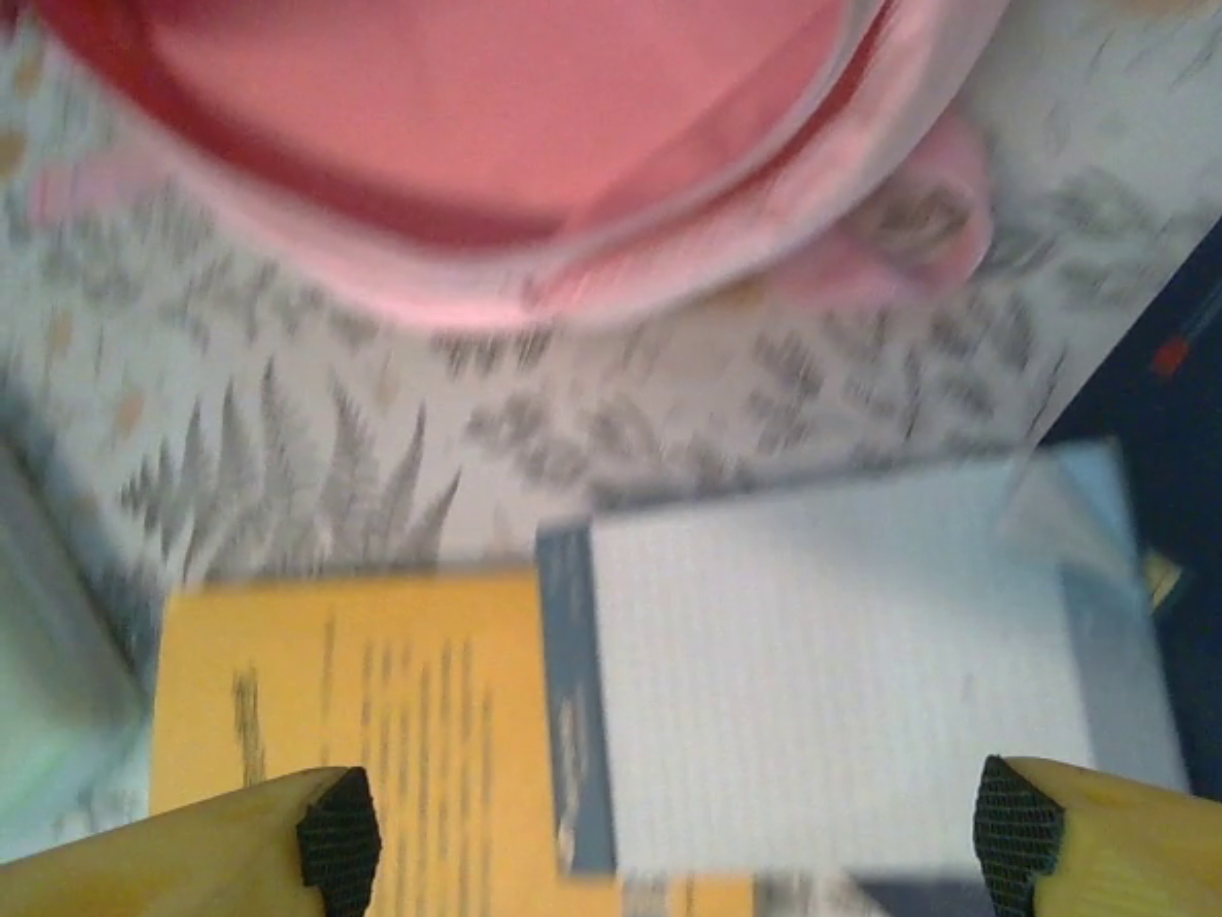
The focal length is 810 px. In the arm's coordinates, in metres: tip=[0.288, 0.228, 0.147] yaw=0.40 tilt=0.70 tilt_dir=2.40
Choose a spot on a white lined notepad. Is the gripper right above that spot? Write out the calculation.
White lined notepad: pixel (825, 681)
Spot straight below the gripper: (820, 717)
Offset right in the picture ≈ 0.001 m
Offset up in the picture ≈ 0.008 m
Picture right, in the arm's axes = (cos(yaw), sin(yaw)) = (cos(0.40), sin(0.40)) = (0.921, 0.389)
Picture up, in the arm's axes = (-sin(yaw), cos(yaw)) = (-0.389, 0.921)
Move = offset right × picture right + offset up × picture up = 0.001 × (0.921, 0.389) + 0.008 × (-0.389, 0.921) = (-0.002, 0.008) m
Target = tip + move = (0.288, 0.228) + (-0.002, 0.008) = (0.286, 0.236) m
Length of the move = √((-0.002)² + 0.008²) = 0.008 m
Lined up (within 0.02 m)? 0.008 < 0.02, so yes
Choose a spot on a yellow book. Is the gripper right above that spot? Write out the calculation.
Yellow book: pixel (349, 742)
Spot straight below the gripper: (820, 717)
Offset right in the picture ≈ -0.148 m
Offset up in the picture ≈ -0.010 m
Picture right, in the arm's axes = (cos(yaw), sin(yaw)) = (cos(0.40), sin(0.40)) = (0.921, 0.389)
Picture up, in the arm's axes = (-sin(yaw), cos(yaw)) = (-0.389, 0.921)
Move = offset right × picture right + offset up × picture up = -0.148 × (0.921, 0.389) + (-0.010) × (-0.389, 0.921) = (-0.132, -0.067) m
Target = tip + move = (0.288, 0.228) + (-0.132, -0.067) = (0.156, 0.161) m
Length of the move = √((-0.132)² + (-0.067)²) = 0.148 m
Lined up (within 0.02 m)? 0.148 ≥ 0.02, so no
